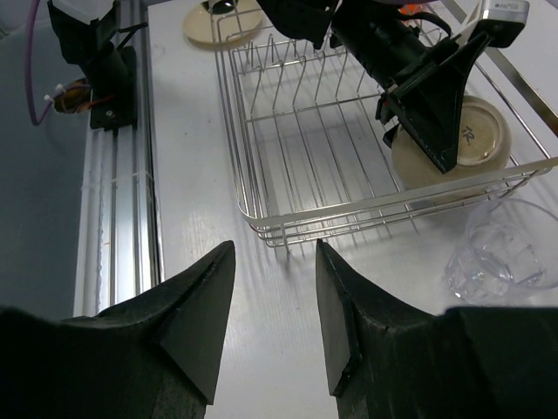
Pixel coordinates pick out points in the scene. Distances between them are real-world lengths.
### Determine the distance from point (387, 188) to point (29, 249). Reply in plain English.
45.3 centimeters

### Estimate depth: point (243, 345). Reply in plain English.
Approximately 34.2 centimeters.

### How far off is point (283, 368) from whoever took this picture? Reply in plain English.
Depth: 32.8 centimeters.

### Which has the larger distance to the camera, point (388, 104) or point (29, 249)? Reply in plain English.
The more distant is point (29, 249).

### depth of point (464, 131)
Reply in plain English.
Approximately 34.6 centimeters.

### I want to know how far point (387, 188) is from the camera. Reply in plain English.
About 42.6 centimeters from the camera.

### Work out how far point (292, 346) is from the camera's viewpoint. Reply in plain English.
Around 33.8 centimeters.

